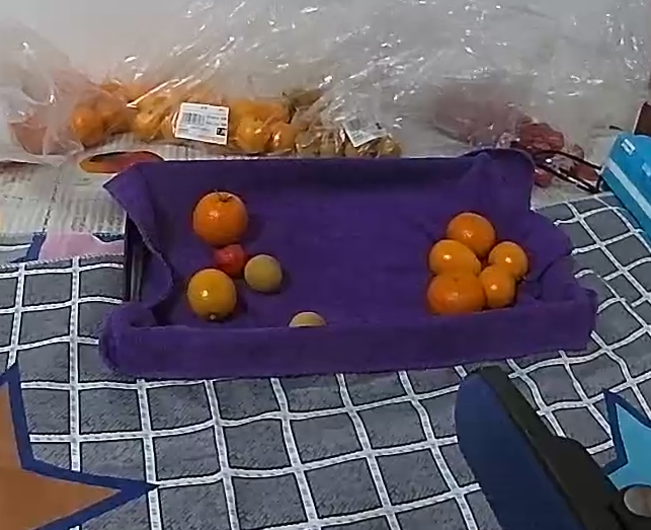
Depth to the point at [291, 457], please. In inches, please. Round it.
14in
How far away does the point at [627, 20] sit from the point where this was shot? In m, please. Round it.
0.64m
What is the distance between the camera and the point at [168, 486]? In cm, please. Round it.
31cm
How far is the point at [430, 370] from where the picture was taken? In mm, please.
414mm
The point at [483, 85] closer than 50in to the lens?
yes
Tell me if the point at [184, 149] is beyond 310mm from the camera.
yes
